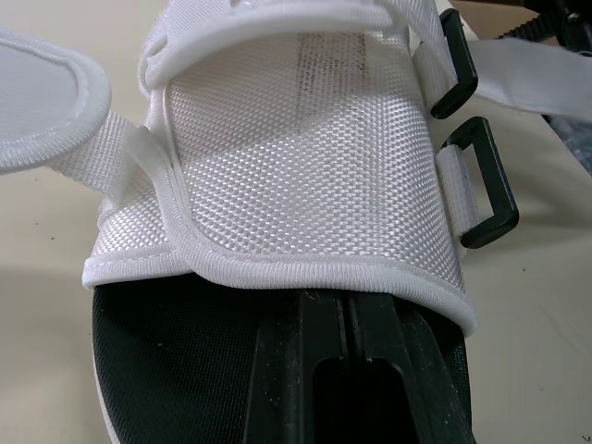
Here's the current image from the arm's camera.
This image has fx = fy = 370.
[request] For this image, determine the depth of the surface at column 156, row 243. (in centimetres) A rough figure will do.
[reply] 9 centimetres
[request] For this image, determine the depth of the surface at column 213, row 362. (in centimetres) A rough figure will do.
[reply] 9 centimetres
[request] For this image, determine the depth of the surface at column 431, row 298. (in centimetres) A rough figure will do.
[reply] 7 centimetres
